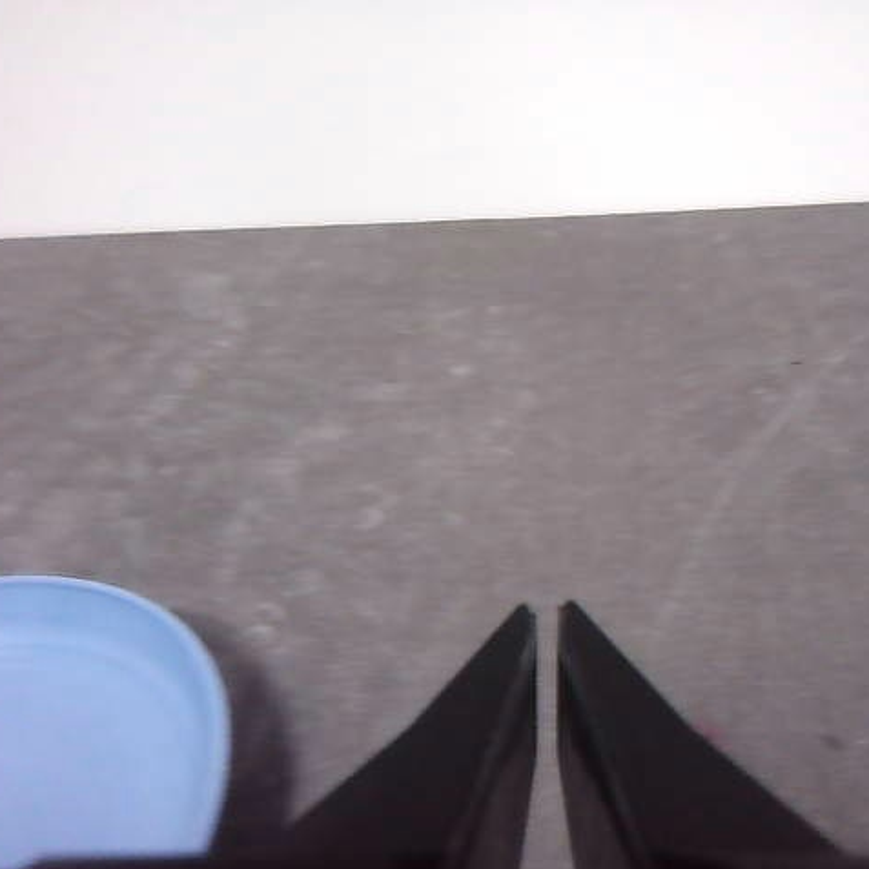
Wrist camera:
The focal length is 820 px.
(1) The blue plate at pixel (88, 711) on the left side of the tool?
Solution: yes
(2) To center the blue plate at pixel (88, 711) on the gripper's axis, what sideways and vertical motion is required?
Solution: 0.146 m to the left, 0.106 m down
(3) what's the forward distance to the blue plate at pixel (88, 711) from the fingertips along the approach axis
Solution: 0.110 m
